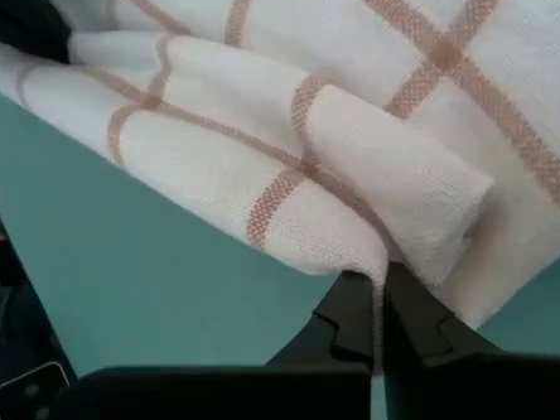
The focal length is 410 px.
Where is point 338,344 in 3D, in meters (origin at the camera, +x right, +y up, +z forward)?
(0.009, -0.021, 0.062)

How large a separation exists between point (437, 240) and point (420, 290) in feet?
0.091

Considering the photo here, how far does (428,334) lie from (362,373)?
0.118ft

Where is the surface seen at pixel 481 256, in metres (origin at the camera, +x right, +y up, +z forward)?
(0.058, -0.013, 0.112)

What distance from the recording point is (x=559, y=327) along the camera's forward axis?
112 mm

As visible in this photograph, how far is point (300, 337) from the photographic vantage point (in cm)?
6.5

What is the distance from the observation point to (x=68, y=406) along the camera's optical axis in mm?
37

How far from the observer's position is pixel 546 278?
0.113 metres

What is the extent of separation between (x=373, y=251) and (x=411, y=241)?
0.057 ft

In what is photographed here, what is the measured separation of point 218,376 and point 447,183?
87mm

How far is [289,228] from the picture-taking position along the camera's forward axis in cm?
10.9

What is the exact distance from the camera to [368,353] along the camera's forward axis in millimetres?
61

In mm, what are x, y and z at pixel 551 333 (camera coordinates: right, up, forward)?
(82, -37, 114)

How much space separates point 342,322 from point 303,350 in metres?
0.011

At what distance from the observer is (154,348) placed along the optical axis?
27.6 centimetres

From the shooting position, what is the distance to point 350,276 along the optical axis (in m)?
0.092

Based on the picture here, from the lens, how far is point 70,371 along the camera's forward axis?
0.350 meters
